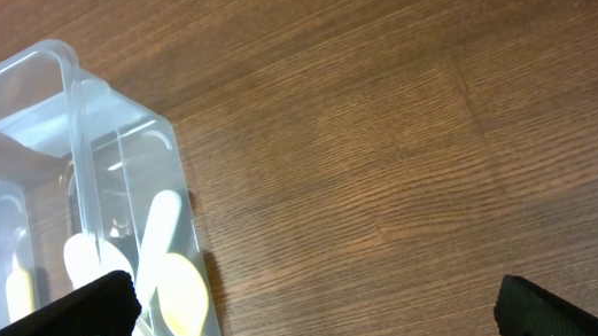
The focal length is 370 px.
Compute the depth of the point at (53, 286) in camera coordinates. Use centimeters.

29.3

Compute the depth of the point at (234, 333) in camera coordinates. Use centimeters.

24.0

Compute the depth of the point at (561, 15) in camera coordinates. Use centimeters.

21.2

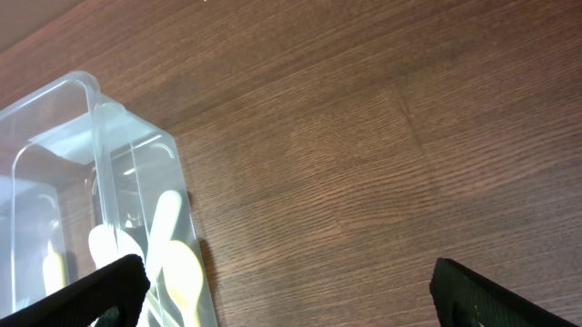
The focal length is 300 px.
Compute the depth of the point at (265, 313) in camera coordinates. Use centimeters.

22.3

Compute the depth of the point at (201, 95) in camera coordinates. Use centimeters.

28.7

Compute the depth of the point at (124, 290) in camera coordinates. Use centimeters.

8.3

